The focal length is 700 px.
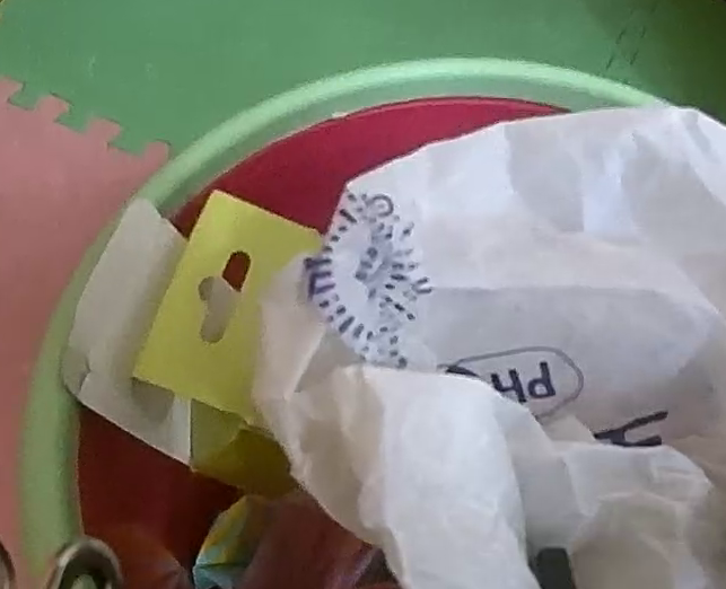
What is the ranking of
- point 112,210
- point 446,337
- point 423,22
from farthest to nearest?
point 423,22 → point 112,210 → point 446,337

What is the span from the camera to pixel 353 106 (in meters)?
0.205

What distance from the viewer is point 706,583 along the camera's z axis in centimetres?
11.0

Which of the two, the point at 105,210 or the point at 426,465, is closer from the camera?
the point at 426,465

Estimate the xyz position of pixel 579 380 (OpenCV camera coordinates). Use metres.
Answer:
(0.041, 0.016, 0.127)

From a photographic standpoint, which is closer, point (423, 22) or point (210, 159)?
point (210, 159)

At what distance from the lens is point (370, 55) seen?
55.8 cm

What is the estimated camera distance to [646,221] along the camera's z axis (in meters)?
0.132

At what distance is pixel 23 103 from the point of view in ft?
1.657

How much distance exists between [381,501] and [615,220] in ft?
0.246

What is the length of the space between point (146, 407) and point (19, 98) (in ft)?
1.519

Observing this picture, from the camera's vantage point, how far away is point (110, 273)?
15.4cm

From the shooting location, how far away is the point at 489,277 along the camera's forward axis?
0.126 metres

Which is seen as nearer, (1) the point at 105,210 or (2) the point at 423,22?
(1) the point at 105,210

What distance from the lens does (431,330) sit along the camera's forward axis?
0.409 ft

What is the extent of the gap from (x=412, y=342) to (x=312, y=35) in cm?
49.9

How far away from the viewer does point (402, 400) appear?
10.5cm

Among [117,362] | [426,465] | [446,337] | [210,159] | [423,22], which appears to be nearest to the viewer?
[426,465]

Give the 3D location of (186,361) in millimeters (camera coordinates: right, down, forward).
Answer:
(-38, 13, 145)

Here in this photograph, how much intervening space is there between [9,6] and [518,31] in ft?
1.580

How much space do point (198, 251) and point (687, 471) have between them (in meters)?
0.114

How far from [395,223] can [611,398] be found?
5.3cm

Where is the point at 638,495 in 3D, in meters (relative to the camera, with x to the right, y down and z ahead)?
(0.051, 0.037, 0.118)
